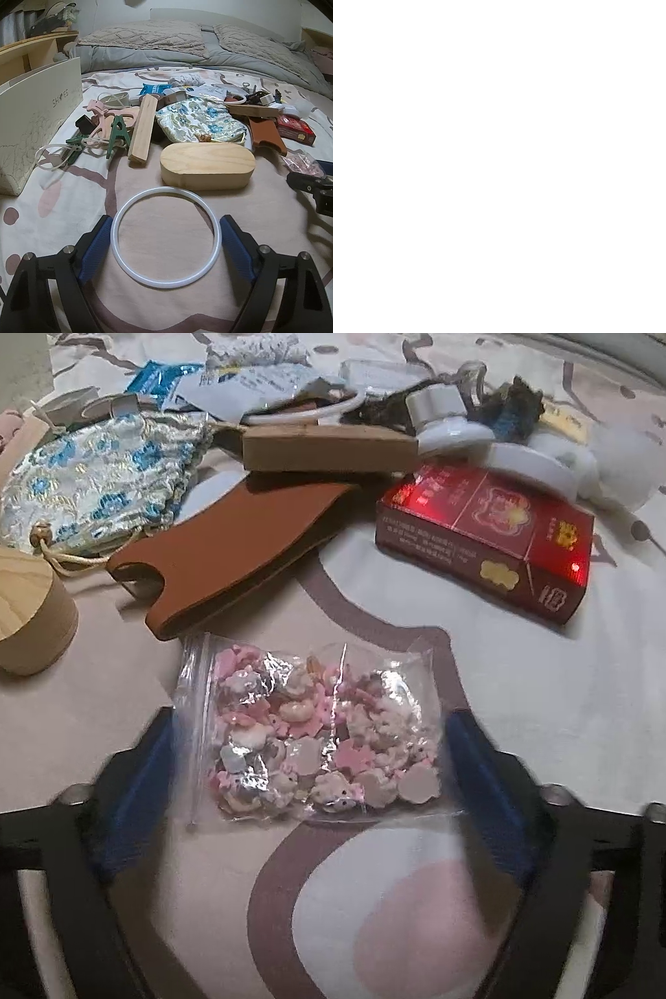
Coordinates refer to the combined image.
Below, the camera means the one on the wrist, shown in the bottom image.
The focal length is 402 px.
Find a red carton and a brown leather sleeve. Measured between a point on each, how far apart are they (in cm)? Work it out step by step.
Red carton: at (485, 539), depth ≈ 13.5 cm
Brown leather sleeve: at (236, 552), depth ≈ 13.1 cm
Difference across the image ≈ 8.9 cm
Depth difference = 13.5 − 13.1 = 0.4 cm
Total distance = √(difference across the image² + depth difference²) = √(8.9² + 0.4²) = 8.9 cm
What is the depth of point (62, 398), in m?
0.273
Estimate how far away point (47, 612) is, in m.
0.117
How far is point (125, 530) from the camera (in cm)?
14.4
